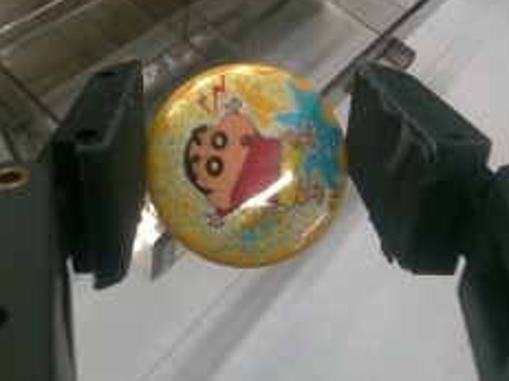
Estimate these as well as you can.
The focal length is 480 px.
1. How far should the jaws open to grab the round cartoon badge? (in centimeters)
4.0 cm
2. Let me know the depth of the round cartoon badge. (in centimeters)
9.4 cm
